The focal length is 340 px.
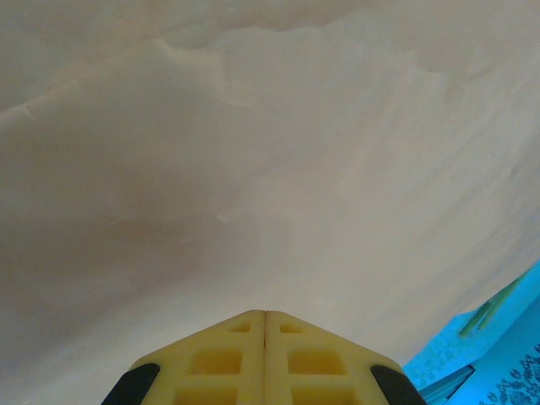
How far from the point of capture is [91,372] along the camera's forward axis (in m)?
0.110

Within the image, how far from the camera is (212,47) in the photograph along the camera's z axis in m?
0.074

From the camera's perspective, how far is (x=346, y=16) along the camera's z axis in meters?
0.086

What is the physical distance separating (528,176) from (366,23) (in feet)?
0.609

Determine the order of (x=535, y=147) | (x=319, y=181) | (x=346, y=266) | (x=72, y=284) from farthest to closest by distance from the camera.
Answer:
(x=535, y=147)
(x=346, y=266)
(x=319, y=181)
(x=72, y=284)

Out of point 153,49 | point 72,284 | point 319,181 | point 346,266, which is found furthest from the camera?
point 346,266

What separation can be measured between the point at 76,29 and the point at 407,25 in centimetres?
8.5

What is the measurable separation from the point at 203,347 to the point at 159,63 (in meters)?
0.060

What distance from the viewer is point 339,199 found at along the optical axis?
0.416ft

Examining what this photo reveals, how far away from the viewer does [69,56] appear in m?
0.062

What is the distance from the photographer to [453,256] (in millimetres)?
224

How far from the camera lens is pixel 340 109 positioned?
0.103 metres

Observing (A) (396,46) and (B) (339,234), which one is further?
(B) (339,234)

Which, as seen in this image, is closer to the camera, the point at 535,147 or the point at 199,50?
the point at 199,50

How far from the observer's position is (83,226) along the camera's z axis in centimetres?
8.1

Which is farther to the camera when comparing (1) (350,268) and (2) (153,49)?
(1) (350,268)

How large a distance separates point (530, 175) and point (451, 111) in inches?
4.88

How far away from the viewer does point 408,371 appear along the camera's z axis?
34.8 cm

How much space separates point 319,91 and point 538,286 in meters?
0.532

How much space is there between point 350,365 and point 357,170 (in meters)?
0.073

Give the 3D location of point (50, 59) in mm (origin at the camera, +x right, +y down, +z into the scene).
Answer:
(-40, -26, 60)

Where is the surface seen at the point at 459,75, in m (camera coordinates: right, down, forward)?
(0.067, -0.045, 0.122)

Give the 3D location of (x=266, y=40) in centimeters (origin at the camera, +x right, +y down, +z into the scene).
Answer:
(-0.1, -3.8, 7.9)
